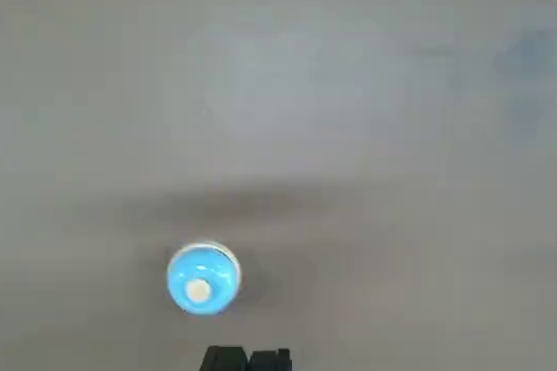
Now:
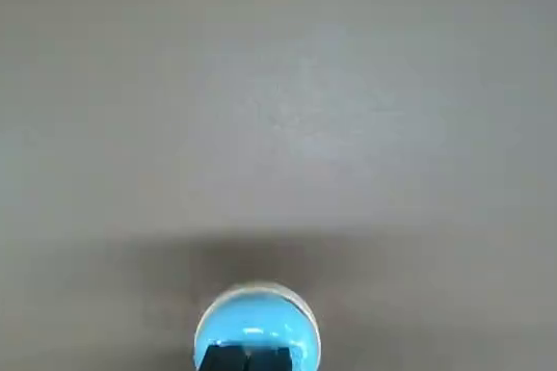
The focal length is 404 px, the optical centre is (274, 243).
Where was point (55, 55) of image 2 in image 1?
[77, 110]
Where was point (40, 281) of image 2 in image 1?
[74, 242]
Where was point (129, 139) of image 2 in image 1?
[124, 160]
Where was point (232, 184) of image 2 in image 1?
[186, 186]
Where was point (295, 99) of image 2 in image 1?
[220, 137]
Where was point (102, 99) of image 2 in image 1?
[107, 136]
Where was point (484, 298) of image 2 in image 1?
[331, 249]
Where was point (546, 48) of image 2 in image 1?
[361, 109]
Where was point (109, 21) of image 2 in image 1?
[109, 90]
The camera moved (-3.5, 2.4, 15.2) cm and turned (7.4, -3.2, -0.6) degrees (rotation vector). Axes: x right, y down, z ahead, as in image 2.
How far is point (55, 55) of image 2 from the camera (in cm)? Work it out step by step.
Match in image 1: (77, 110)
Lens distortion: small
Corrected for the turn = (77, 110) rotated by (-7.4, 3.2, 0.6) degrees = (111, 166)
Disparity in y = 166 - 55 = 111 px
Pixels from centre = 166 - 243 = -77 px
Depth = (focal length · move down - pixels from centre · move ahead) / disparity = (404 · 2.4 - (-77) · 15.2) / 111 = (969.6 - (-1170.4)) / 111 = 2140 / 111 = 19.3 cm
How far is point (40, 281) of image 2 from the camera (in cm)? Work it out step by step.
Match in image 1: (74, 242)
Lens distortion: small
Corrected for the turn = (74, 242) rotated by (-7.4, 3.2, 0.6) degrees = (100, 292)
Disparity in x = 100 - 40 = 60 px
Pixels from centre = 100 - 274 = -174 px
Depth = (focal length · move right - pixels from centre · move ahead) / disparity = (404 · (-3.5) - (-174) · 15.2) / 60 = (-1414 - (-2644.8)) / 60 = 1230.8 / 60 = 20.5 cm
